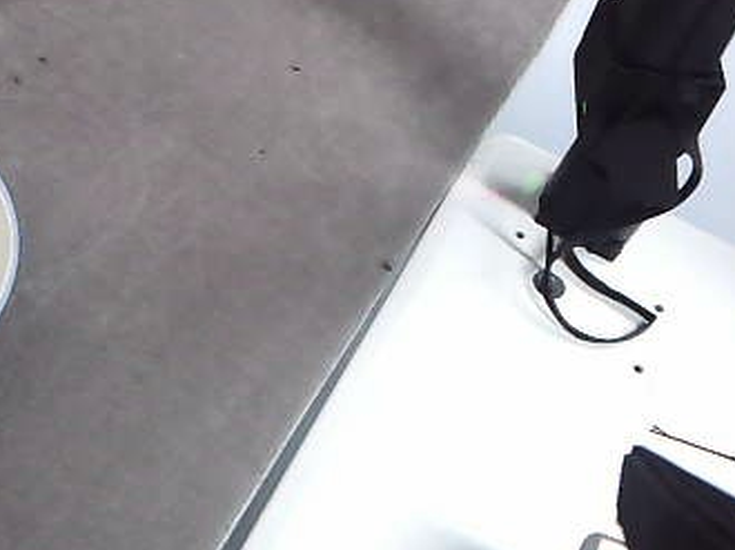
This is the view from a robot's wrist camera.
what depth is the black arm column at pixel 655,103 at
54.0 centimetres
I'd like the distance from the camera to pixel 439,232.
61.7 centimetres
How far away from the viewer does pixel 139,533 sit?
46.3 centimetres
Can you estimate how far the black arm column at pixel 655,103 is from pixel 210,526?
31.0 centimetres
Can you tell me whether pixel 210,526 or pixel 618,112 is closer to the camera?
Pixel 210,526
